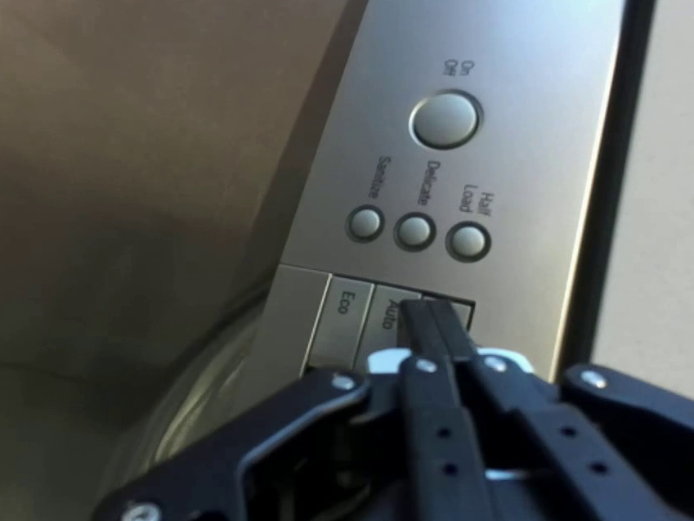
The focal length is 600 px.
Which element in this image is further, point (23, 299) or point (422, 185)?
point (23, 299)

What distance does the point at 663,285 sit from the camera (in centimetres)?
16.8

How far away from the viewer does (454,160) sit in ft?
0.645

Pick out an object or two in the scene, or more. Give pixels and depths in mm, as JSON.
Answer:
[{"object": "small Sanitize", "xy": [364, 224], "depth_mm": 196}, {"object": "Eco button", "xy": [344, 320], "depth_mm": 187}, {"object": "Auto button", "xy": [383, 314], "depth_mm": 184}]

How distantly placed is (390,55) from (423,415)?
15.4 cm

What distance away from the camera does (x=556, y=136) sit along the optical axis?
19.3 centimetres

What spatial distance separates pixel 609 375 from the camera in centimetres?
12.3

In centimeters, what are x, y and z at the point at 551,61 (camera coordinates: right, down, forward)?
(6.7, -6.6, 20.2)

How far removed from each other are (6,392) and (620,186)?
770 mm

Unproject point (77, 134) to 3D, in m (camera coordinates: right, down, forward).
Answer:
(-0.379, -0.177, 0.827)

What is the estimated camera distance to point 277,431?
10.4 centimetres

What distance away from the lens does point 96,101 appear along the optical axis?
0.849 m

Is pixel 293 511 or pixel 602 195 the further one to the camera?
pixel 602 195

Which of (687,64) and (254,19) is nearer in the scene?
(687,64)

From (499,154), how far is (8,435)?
75.2 cm

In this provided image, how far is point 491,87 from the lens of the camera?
0.666 feet

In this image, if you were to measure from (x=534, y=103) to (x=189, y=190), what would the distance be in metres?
0.729

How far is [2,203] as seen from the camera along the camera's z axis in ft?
2.495
